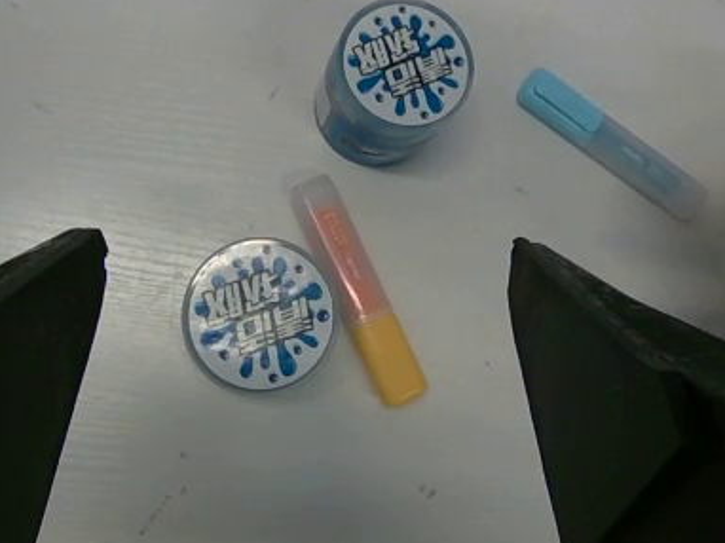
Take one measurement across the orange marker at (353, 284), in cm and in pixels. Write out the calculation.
Actual size: about 11.7 cm
Endpoints: (305, 181), (409, 401)
Apparent size = sqrt((409 - 305)^2 + (401 - 181)^2) = 243 px
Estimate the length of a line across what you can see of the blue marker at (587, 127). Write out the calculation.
Actual size: about 12.0 cm
Endpoints: (526, 82), (698, 207)
Apparent size = sqrt((698 - 526)^2 + (207 - 82)^2) = 213 px
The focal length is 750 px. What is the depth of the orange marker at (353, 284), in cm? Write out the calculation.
Depth = focal length * actual size / apparent size = 750 * 11.7 / 243 = 36.1 cm
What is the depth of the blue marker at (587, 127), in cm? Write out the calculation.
Depth = focal length * actual size / apparent size = 750 * 12.0 / 213 = 42.3 cm
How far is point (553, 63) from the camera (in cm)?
42.4
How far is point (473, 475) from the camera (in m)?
0.364
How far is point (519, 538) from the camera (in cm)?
36.0
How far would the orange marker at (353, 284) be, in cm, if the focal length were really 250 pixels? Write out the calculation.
Depth = focal length * actual size / apparent size = 250 * 11.7 / 243 = 12.0 cm
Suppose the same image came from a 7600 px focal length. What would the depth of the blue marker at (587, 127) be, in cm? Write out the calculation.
Depth = focal length * actual size / apparent size = 7600 * 12.0 / 213 = 428.2 cm
